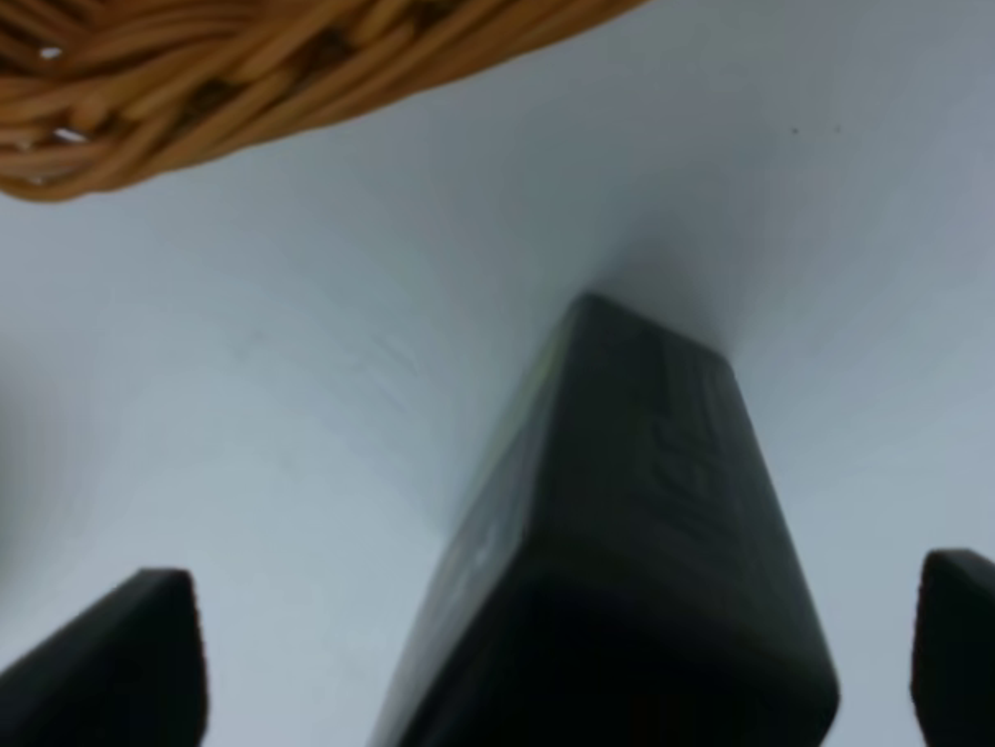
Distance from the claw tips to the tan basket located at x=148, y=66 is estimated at 7.9 cm.
